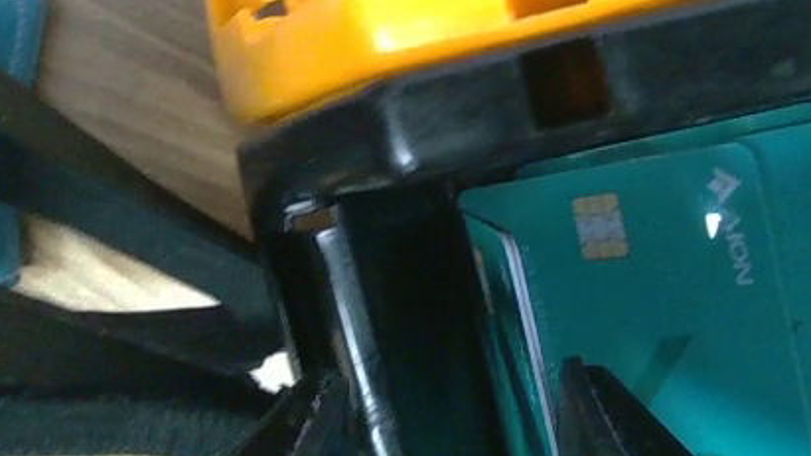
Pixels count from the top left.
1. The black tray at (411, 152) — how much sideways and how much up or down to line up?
4mm left / 41mm up
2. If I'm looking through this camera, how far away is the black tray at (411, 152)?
69mm
